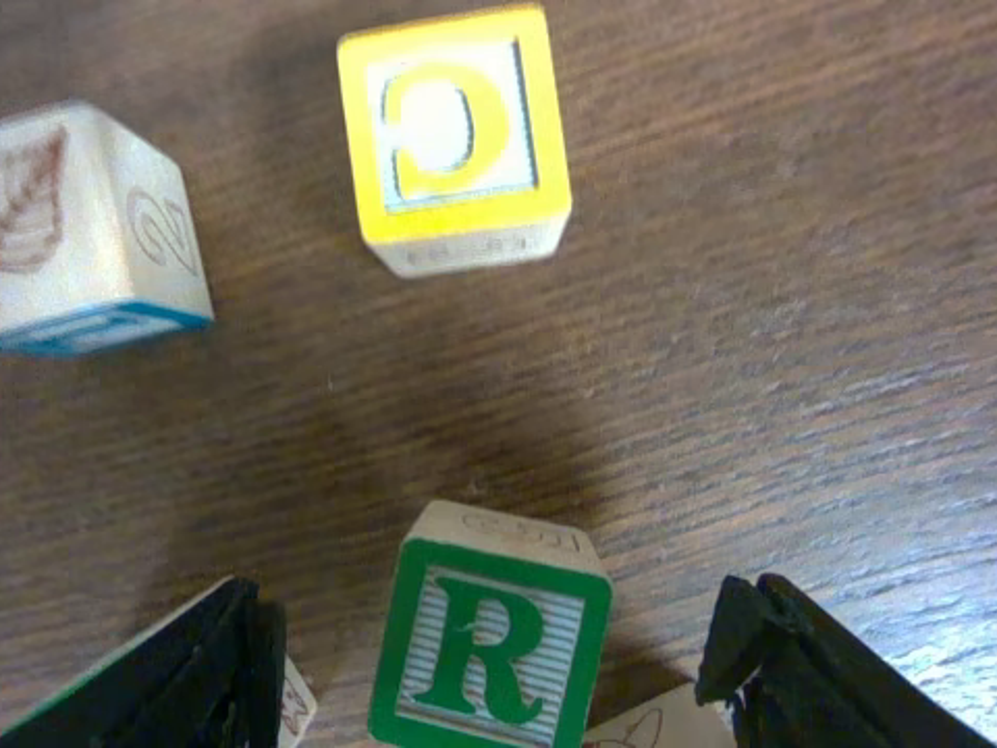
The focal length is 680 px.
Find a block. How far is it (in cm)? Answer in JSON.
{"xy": [451, 100], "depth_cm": 10.0}
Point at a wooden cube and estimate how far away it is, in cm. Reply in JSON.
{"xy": [678, 713], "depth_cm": 12.4}
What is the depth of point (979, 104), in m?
0.126
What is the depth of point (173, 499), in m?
0.133
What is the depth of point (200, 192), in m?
0.136
